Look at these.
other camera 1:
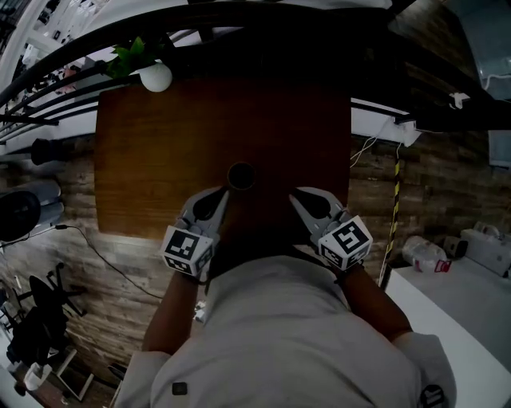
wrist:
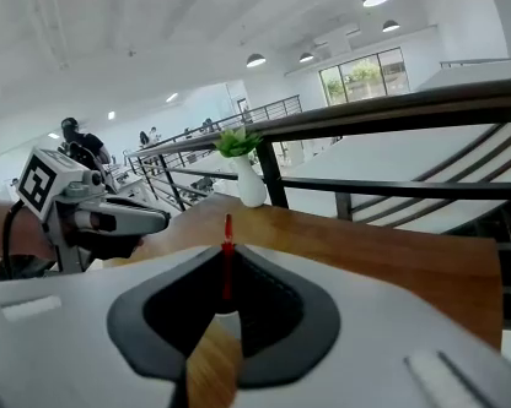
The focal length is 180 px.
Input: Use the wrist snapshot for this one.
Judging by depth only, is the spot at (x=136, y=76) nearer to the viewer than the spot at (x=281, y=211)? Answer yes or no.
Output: no
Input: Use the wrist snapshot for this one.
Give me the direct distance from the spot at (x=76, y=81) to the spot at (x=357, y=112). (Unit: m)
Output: 5.45 metres
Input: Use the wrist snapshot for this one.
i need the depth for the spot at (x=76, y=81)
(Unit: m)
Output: 2.45 metres
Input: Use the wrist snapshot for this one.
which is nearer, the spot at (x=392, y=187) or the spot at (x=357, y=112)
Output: the spot at (x=357, y=112)
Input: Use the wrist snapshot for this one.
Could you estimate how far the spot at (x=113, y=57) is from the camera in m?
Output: 2.72 metres
